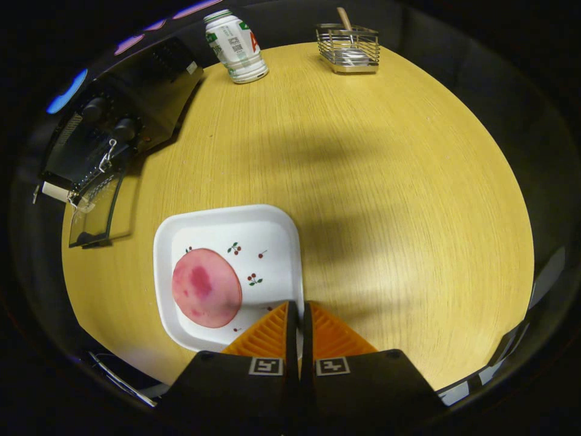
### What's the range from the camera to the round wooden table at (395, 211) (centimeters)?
roughly 15.9 cm

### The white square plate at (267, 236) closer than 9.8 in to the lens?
yes

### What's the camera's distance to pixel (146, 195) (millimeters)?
roughly 230 mm

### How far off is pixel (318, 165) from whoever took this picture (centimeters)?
roughly 18.2 cm

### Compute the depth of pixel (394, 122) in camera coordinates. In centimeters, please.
roughly 17.4 cm

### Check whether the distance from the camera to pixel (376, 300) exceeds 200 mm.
no

